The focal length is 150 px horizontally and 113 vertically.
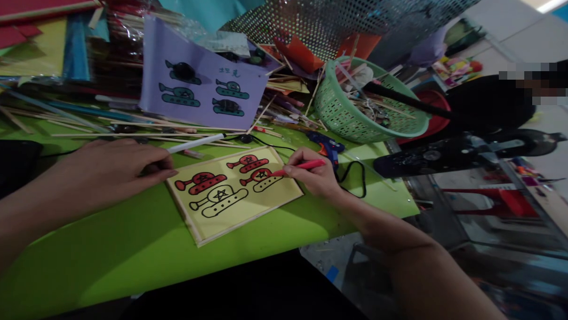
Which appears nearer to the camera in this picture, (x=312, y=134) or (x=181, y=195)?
(x=181, y=195)

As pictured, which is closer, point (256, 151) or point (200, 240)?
point (200, 240)

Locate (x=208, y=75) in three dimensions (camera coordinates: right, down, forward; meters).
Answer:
(-0.123, -0.184, 0.229)

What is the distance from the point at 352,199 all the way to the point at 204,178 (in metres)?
0.247

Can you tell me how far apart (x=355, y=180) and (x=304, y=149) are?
21.4cm

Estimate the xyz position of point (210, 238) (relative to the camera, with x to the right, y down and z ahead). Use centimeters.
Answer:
(-10.1, 14.4, 20.0)

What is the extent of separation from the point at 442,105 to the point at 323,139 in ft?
3.207

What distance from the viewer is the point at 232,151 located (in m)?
0.267

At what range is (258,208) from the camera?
0.244 m

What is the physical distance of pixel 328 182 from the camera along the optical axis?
9.18 inches

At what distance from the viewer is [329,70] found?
312mm

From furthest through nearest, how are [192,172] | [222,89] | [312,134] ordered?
[312,134] > [222,89] > [192,172]

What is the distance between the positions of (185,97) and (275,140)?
18.7 centimetres

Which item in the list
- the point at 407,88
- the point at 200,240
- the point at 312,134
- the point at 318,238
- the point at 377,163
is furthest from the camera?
the point at 407,88

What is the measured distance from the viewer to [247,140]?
284 millimetres

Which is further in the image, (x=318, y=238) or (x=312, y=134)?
(x=312, y=134)

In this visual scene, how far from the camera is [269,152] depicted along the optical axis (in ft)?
0.979

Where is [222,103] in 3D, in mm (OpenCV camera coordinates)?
(-108, -132, 249)

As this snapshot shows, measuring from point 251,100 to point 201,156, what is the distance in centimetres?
16.5

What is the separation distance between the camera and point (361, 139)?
1.256ft

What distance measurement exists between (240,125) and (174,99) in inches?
4.50

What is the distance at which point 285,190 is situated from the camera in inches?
10.89

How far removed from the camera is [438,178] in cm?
250.3
